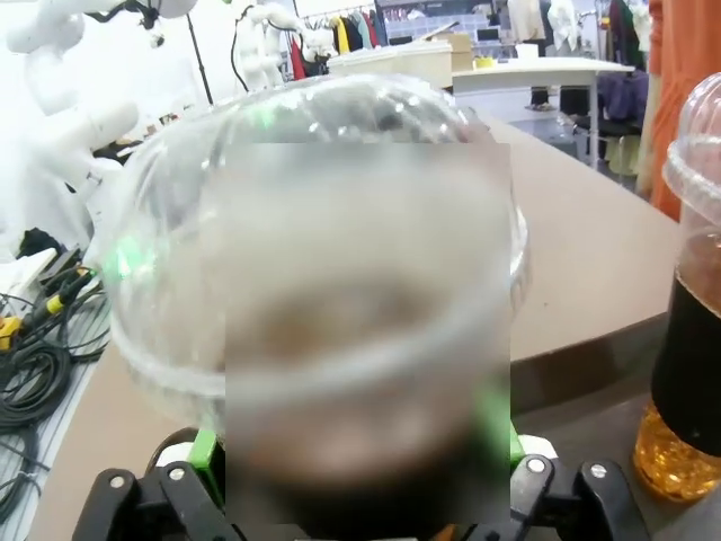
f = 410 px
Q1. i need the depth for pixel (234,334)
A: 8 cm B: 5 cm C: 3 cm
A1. A

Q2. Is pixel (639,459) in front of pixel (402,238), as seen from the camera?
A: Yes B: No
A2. B

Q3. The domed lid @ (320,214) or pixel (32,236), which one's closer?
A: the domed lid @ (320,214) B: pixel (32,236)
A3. A

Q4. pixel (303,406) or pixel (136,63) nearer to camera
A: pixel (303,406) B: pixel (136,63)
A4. A

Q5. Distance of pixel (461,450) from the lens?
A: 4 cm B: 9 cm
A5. B

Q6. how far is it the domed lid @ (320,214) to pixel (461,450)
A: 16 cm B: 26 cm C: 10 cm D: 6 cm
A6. D

